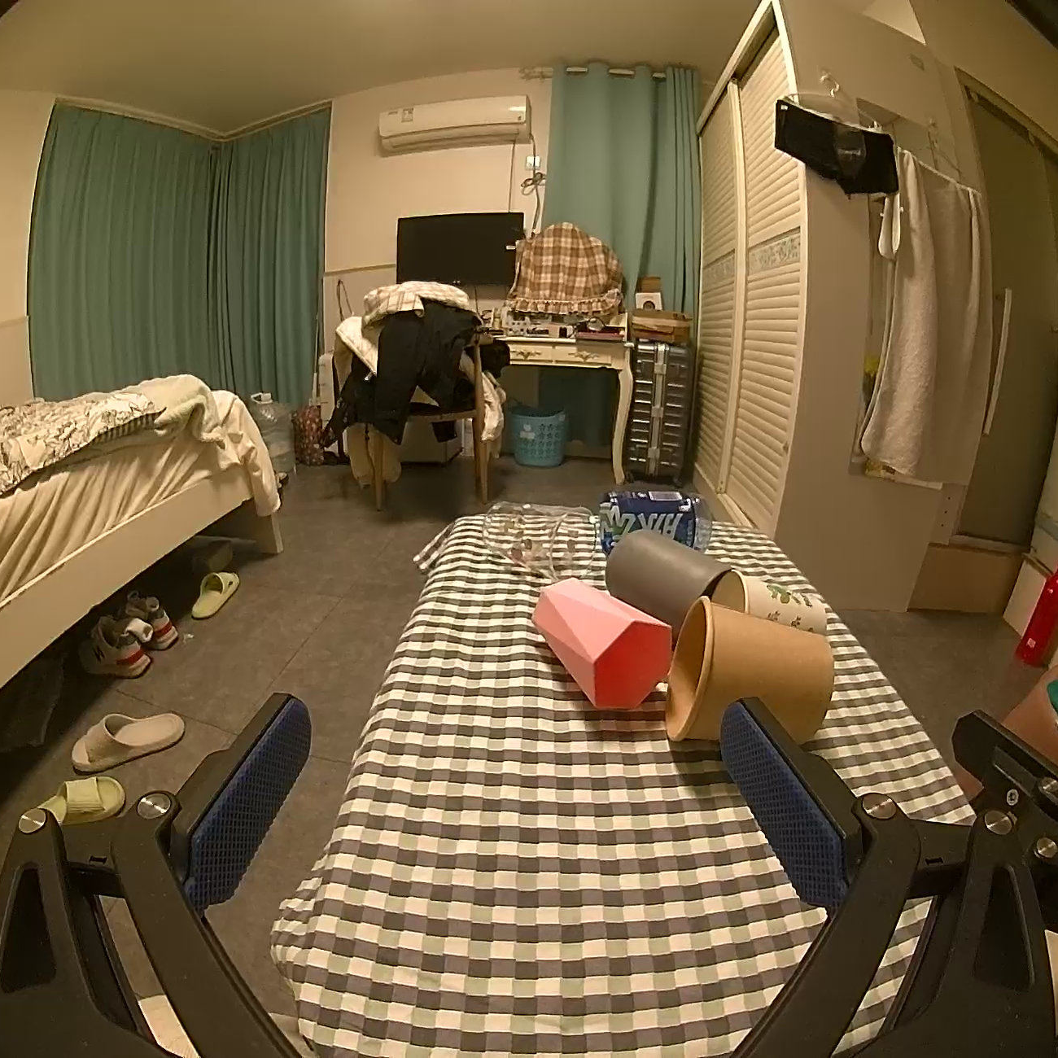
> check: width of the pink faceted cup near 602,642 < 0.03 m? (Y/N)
N
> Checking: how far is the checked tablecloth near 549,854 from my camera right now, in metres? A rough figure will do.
The camera is 0.22 m from the checked tablecloth near 549,854.
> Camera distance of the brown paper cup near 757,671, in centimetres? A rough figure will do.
25 cm, roughly.
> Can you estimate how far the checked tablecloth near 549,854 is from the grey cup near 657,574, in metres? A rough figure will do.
That's roughly 0.23 m.
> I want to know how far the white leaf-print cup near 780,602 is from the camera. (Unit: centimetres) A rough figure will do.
It's 33 cm away.
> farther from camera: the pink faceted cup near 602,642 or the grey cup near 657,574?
The grey cup lies farther out.
